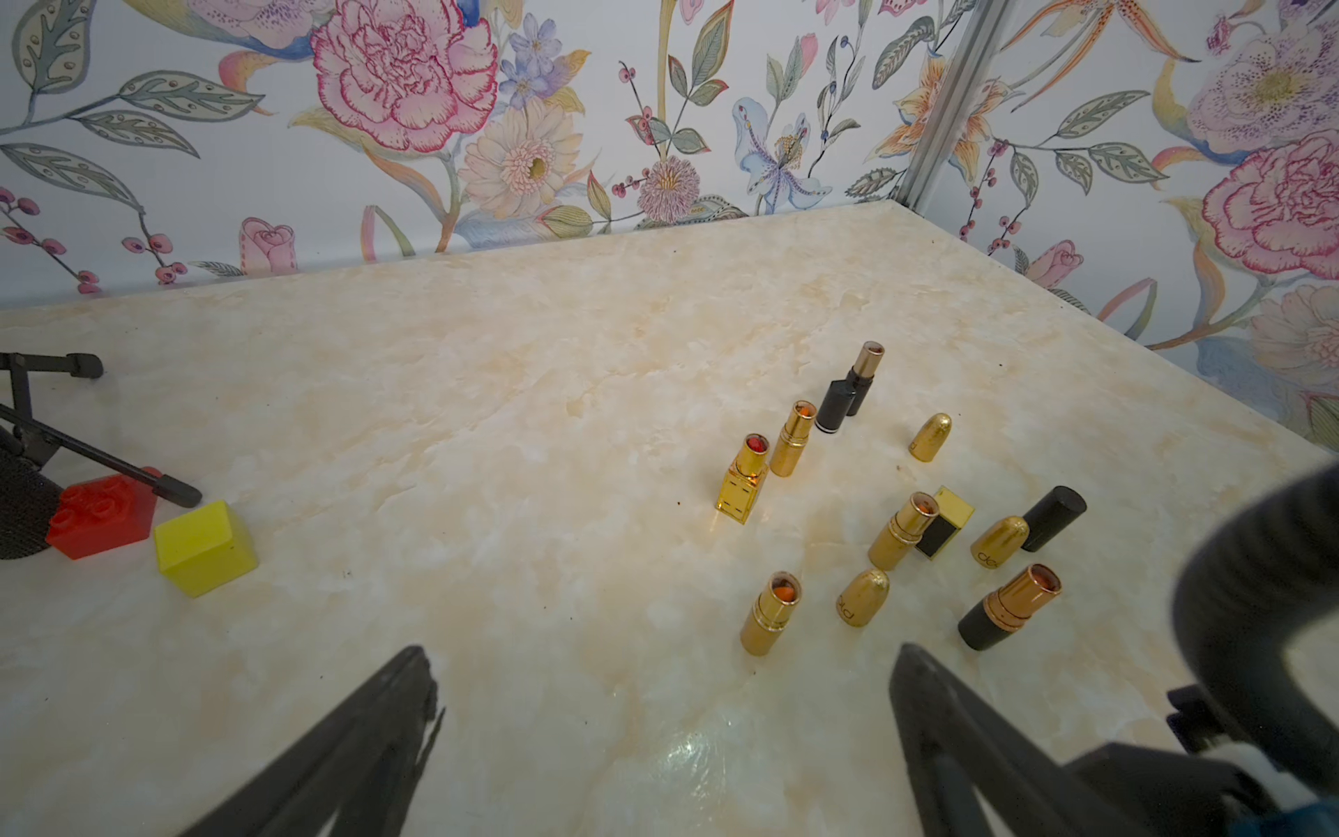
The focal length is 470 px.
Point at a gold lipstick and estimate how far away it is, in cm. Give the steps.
Pixel: (792, 440)
Edge pixels: (776, 475), (809, 402)
Apparent span = sqrt((809 - 776)**2 + (475 - 402)**2) = 80 px
Actual span ~ 5.9 cm
Distance = focal length * actual span / apparent span = 470 * 5.9 / 80 = 34.7 cm
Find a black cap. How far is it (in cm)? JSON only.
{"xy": [1057, 510], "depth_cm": 31.1}
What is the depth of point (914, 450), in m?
0.39
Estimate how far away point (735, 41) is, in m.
0.55
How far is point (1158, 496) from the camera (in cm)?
38.7
